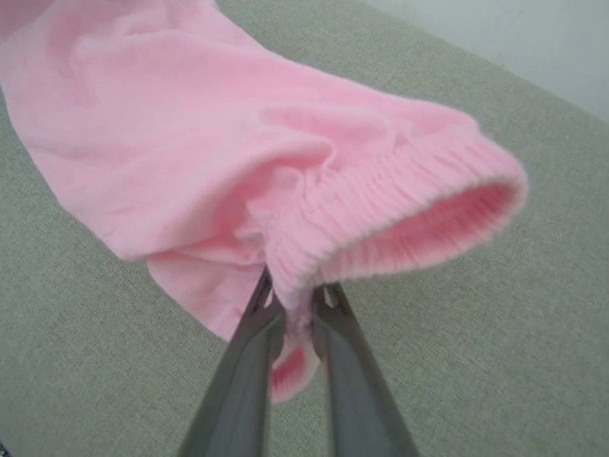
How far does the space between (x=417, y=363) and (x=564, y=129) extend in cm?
24.7

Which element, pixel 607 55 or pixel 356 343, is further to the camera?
pixel 607 55

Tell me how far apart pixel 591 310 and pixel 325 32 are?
31.2 centimetres

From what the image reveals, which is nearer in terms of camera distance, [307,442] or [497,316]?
[307,442]

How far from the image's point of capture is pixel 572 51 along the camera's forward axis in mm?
349

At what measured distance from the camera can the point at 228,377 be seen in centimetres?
6.1

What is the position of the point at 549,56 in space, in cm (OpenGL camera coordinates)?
(29.5, 20.7, -36.7)

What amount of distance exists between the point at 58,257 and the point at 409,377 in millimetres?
236

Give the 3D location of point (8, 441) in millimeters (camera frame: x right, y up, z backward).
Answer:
(-177, -128, -174)

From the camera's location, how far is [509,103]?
27.6 centimetres

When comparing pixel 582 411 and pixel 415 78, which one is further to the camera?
pixel 415 78

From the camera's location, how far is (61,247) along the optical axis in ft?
0.678

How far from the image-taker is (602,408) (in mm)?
171

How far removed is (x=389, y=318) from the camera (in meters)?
0.187

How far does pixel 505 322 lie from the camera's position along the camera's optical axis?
7.39 inches

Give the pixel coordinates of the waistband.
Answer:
[403, 197]

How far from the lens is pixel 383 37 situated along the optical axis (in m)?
0.308

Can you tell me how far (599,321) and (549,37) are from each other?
1.113 feet
